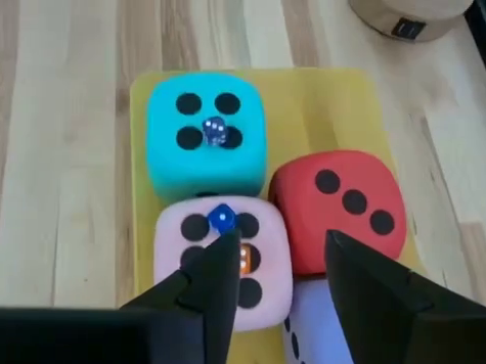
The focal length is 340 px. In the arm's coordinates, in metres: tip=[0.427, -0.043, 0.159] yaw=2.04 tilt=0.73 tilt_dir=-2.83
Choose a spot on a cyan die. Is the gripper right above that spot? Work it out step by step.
Cyan die: pixel (206, 135)
Spot straight below the gripper: (252, 272)
Error right in the image ~ -0.030 m
Error up in the image ~ 0.080 m
Image right, in the arm's axes = (cos(yaw), sin(yaw)) = (cos(2.04), sin(2.04)) = (-0.452, 0.892)
Image up, in the arm's axes = (-sin(yaw), cos(yaw)) = (-0.892, -0.452)
Move = error right * image right + error up * image up = -0.030 * (-0.452, 0.892) + 0.080 * (-0.892, -0.452) = (-0.058, -0.063) m
New position = tip + move = (0.427, -0.043) + (-0.058, -0.063) = (0.369, -0.106) m
Length of the move = sqrt((-0.058)**2 + (-0.063)**2) = 0.086 m
Lined up (within 0.02 m)? 0.086 >= 0.02, so no
